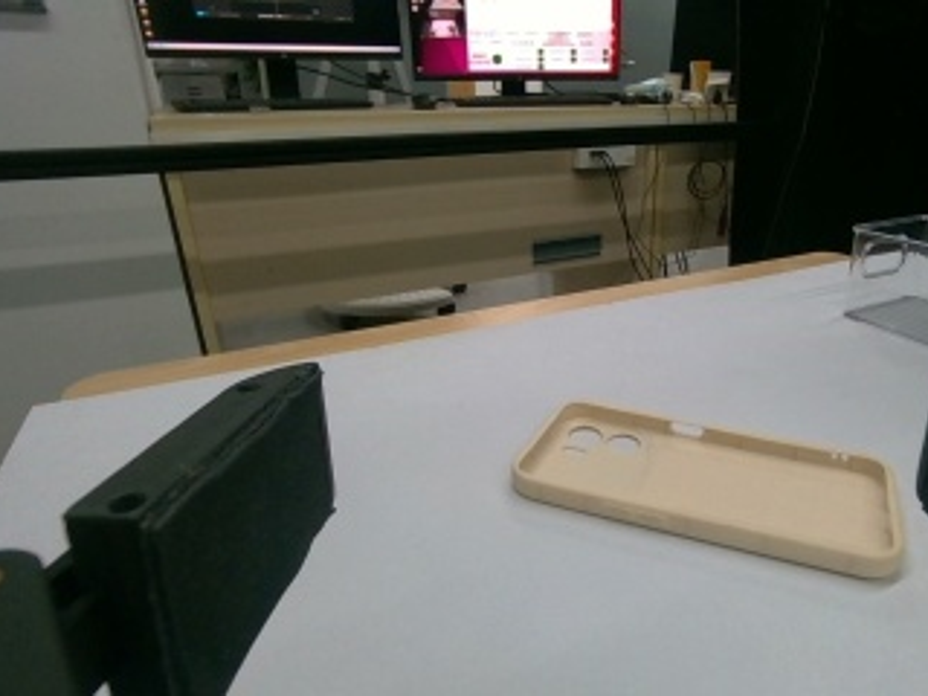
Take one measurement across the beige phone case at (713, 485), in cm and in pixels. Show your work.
Physical span ≈ 17.1 cm
Opposite edges: (528, 446), (902, 525)
Apparent span = √((902 − 528)² + (525 − 446)²) = 382 px
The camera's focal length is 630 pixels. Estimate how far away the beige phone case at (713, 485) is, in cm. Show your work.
Depth = focal length × physical span / apparent span = 630 × 17.1 / 382 = 28.2 cm
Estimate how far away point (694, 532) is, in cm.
26.2
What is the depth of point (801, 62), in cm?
141.0
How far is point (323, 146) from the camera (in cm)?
106.4
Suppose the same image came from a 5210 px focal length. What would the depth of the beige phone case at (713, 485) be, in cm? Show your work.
Depth = focal length × physical span / apparent span = 5210 × 17.1 / 382 = 233.2 cm
